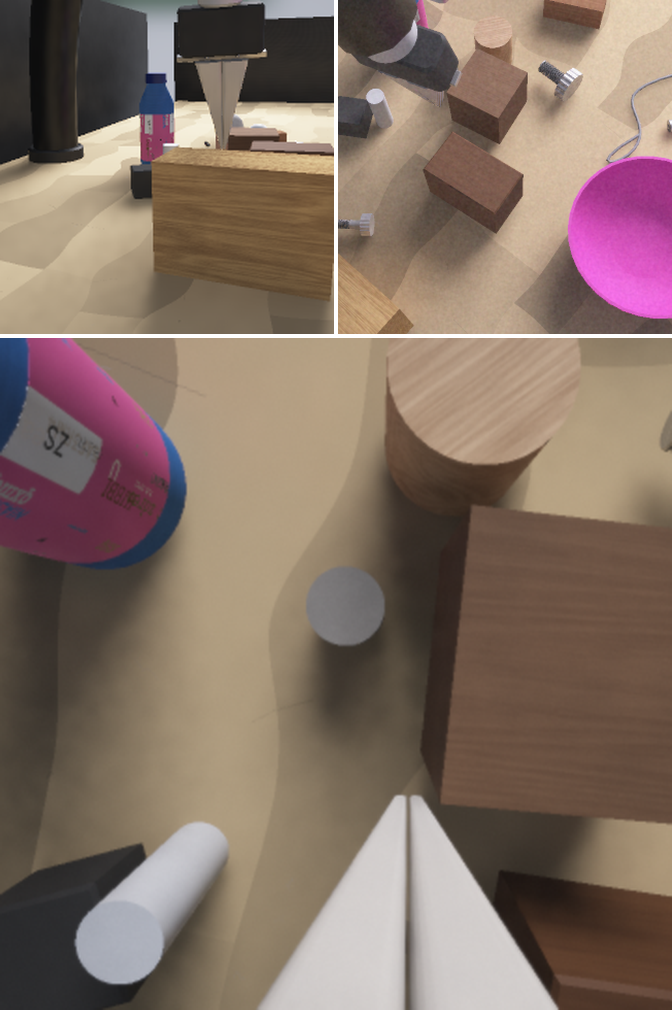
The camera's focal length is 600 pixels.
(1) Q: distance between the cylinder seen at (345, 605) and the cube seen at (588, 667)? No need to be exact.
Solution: Around 6 centimetres, point to point.
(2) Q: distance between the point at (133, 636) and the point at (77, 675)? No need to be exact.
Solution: Around 2 centimetres, point to point.
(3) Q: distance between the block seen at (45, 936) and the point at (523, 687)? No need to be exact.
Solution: Around 14 centimetres, point to point.
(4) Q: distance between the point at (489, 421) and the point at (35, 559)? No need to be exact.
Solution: Around 14 centimetres, point to point.
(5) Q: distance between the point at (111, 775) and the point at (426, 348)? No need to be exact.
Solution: Around 15 centimetres, point to point.
